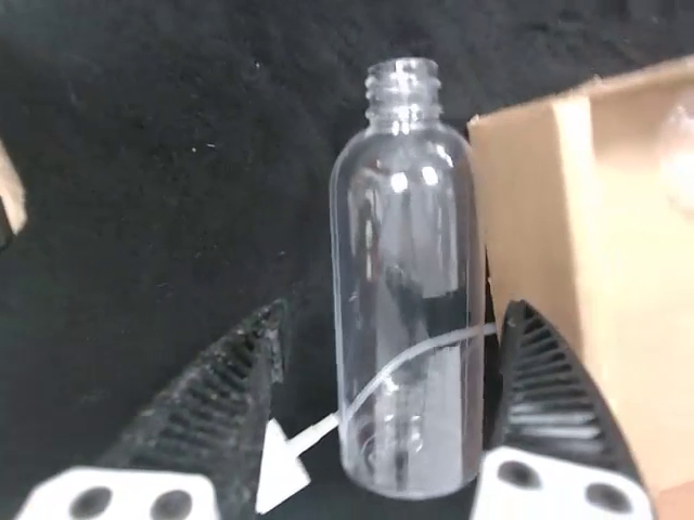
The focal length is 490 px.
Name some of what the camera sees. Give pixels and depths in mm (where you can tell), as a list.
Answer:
- cardboard box [563,195]: 110 mm
- clear bottle [406,304]

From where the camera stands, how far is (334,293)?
148 millimetres

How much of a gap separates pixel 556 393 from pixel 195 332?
0.104 m

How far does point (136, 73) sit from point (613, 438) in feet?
0.489

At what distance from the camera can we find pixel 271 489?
16.7cm

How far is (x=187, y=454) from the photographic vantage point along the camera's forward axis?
0.103 meters

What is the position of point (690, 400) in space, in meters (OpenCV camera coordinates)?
(0.129, 0.054, 0.181)

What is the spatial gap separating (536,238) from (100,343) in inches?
5.15

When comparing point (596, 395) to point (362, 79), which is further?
point (362, 79)

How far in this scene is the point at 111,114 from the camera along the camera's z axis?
0.465ft

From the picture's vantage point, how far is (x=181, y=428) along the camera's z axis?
0.359 feet

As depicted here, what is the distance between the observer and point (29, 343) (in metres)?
0.150

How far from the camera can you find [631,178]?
163mm

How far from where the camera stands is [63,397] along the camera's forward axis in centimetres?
15.4

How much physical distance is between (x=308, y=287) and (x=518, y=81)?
9.2 centimetres

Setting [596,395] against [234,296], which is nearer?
[596,395]

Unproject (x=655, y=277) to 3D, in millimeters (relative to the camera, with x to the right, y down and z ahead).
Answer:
(108, 8, 170)
